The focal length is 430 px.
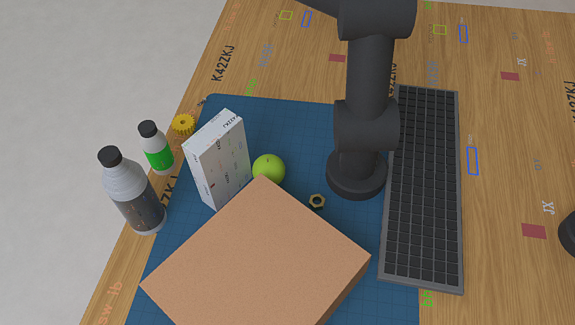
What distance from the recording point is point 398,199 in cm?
73.6

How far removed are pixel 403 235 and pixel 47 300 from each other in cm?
115.2

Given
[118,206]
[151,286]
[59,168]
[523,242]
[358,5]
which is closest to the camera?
[358,5]

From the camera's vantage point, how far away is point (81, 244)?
141.7 cm

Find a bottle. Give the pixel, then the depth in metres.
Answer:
(131,191), 0.624 metres

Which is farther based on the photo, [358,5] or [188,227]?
[188,227]

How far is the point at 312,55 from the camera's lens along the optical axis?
0.98 m

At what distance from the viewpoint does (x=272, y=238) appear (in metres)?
0.64

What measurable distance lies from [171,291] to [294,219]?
0.21 m

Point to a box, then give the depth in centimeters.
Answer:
(219, 158), 66.4 centimeters

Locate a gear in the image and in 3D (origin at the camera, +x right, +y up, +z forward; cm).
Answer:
(184,124), at (-20.6, 7.5, 84.9)

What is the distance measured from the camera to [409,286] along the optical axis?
2.170ft

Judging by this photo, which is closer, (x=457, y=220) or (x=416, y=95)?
(x=457, y=220)

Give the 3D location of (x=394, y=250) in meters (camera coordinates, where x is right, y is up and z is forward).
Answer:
(0.171, -0.141, 0.682)

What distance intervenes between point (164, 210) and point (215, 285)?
0.20 meters

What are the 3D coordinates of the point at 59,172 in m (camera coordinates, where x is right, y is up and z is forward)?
(-0.849, -0.039, 1.589)

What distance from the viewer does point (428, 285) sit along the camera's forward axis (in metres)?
0.65

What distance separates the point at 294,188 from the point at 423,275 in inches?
10.29

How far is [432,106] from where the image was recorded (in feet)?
2.81

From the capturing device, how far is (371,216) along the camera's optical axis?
73.7 centimetres
